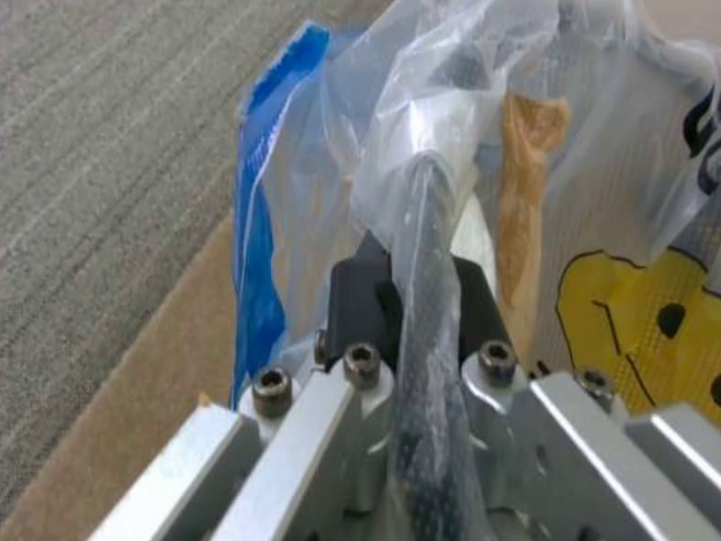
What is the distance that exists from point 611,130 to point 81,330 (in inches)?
20.51

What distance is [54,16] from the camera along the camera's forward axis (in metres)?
0.649

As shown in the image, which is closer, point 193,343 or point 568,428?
point 568,428

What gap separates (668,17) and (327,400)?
3.104 feet

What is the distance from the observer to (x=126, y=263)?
529 mm

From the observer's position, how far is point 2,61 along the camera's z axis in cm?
59.5

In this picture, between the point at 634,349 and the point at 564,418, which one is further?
the point at 634,349

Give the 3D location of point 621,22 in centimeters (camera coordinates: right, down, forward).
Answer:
(8.7, -6.2, 14.7)

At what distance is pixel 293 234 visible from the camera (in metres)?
0.159

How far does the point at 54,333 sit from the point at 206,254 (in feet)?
0.567

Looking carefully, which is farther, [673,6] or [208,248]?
[673,6]

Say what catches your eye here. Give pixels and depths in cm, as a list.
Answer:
- translucent liner (433,199): 10.9 cm

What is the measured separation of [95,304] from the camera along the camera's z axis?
500mm

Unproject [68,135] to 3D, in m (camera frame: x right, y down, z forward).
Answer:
(-0.386, -0.134, 0.576)

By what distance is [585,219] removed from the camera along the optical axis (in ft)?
0.643

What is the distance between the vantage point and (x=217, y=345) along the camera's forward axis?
0.516 metres

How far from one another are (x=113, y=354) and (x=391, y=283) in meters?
0.468

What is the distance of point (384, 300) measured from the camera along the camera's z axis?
0.367 feet
